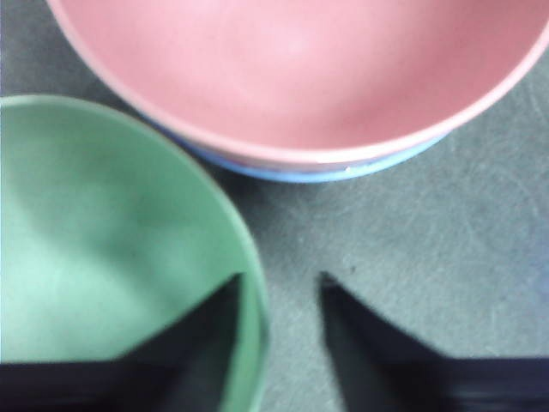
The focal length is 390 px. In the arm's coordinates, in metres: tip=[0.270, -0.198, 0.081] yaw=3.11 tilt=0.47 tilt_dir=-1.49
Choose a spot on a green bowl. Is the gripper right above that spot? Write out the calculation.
Green bowl: at (121, 235)
Where the gripper would land: (292, 281)
Gap right in the image ≈ -0.084 m
Gap up in the image ≈ 0.024 m
Image right, in the arm's axes = (cos(yaw), sin(yaw)) = (cos(3.11), sin(3.11)) = (-1.000, 0.032)
Image up, in the arm's axes = (-sin(yaw), cos(yaw)) = (-0.032, -1.000)
Move = gap right · image right + gap up · image up = -0.084 · (-1.000, 0.032) + 0.024 · (-0.032, -1.000) = (0.083, -0.027) m
New position = tip + move = (0.270, -0.198) + (0.083, -0.027) = (0.353, -0.225) m
Length of the move = √(0.083² + (-0.027)²) = 0.087 m
Lined up (within 0.02 m)? 0.087 ≥ 0.02, so no
